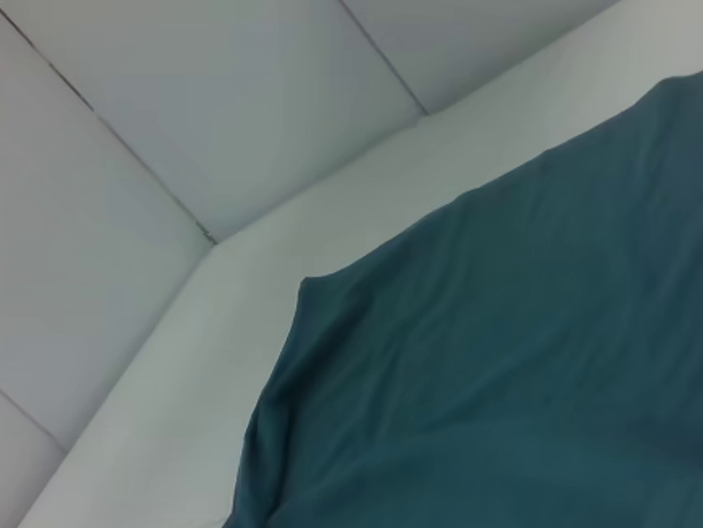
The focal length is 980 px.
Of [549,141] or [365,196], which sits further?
[365,196]

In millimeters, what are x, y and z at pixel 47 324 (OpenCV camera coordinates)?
(-355, 71, 1138)

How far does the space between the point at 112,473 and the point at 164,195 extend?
0.489 m

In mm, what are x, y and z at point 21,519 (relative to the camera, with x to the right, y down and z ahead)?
(-353, 274, 1037)

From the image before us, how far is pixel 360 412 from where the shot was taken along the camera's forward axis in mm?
669

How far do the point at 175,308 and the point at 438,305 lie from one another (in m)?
0.615

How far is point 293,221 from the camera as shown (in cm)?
116.8

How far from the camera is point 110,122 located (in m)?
1.289

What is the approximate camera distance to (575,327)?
557 millimetres

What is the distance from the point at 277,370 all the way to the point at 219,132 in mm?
495

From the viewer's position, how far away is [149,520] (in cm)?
78.7

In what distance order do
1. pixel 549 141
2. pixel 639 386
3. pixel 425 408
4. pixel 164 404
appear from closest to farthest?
pixel 639 386 → pixel 425 408 → pixel 549 141 → pixel 164 404

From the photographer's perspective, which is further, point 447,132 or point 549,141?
point 447,132

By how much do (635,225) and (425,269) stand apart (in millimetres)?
211

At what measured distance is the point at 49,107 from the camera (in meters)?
1.237

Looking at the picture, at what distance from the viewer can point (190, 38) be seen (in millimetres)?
1167

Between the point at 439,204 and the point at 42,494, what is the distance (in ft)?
1.759

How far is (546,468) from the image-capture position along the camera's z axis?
0.476m

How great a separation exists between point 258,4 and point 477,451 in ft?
2.354

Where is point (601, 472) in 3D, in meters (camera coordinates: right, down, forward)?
(0.113, 0.094, 0.445)

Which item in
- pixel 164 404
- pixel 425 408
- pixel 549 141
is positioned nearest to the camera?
pixel 425 408

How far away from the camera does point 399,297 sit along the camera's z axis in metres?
0.768

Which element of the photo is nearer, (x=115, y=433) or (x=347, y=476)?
(x=347, y=476)
